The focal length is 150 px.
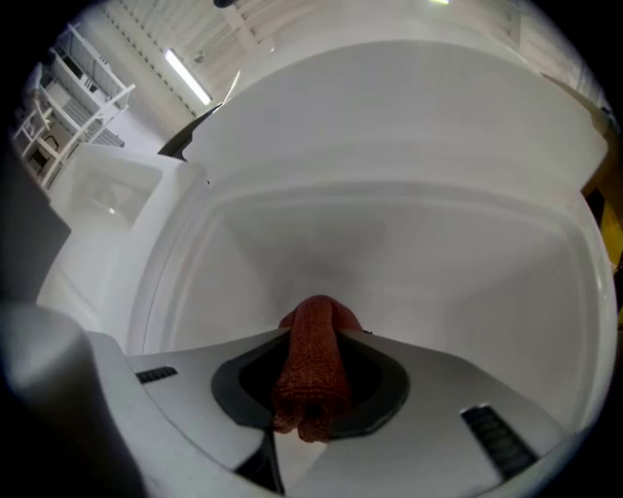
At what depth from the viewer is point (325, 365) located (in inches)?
2.44

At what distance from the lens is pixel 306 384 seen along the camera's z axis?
0.165ft

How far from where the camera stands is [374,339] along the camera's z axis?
0.244 feet

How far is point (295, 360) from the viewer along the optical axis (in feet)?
0.216

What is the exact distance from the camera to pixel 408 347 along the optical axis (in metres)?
0.060

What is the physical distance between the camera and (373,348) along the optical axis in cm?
6.4

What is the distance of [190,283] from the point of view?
0.304 ft

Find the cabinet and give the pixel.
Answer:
(389,233)

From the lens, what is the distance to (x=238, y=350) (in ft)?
0.206
